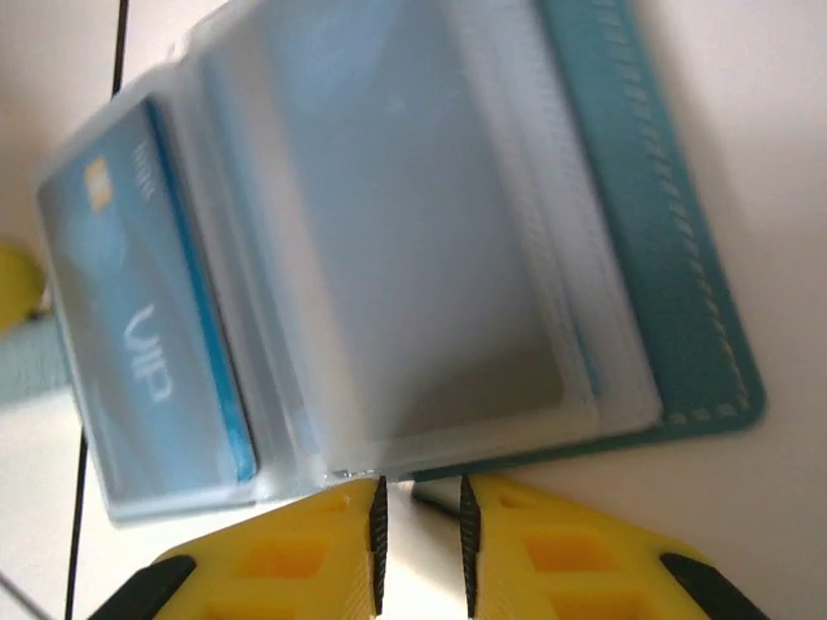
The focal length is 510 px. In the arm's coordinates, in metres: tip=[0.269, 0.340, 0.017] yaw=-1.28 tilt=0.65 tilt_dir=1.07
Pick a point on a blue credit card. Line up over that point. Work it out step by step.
Blue credit card: at (159, 401)
Where the gripper would land: (438, 493)
Gap right in the picture ≈ -0.063 m
Gap up in the picture ≈ 0.016 m
Picture right, in the arm's axes = (cos(yaw), sin(yaw)) = (cos(-1.28), sin(-1.28)) = (0.287, -0.958)
Picture up, in the arm's axes = (-sin(yaw), cos(yaw)) = (0.958, 0.287)
Move = gap right · picture right + gap up · picture up = -0.063 · (0.287, -0.958) + 0.016 · (0.958, 0.287) = (-0.003, 0.065) m
Goal = tip + move = (0.269, 0.340) + (-0.003, 0.065) = (0.266, 0.405) m
Length of the move = √((-0.003)² + 0.065²) = 0.065 m
Lined up already (within 0.02 m)? 0.065 ≥ 0.02, so no
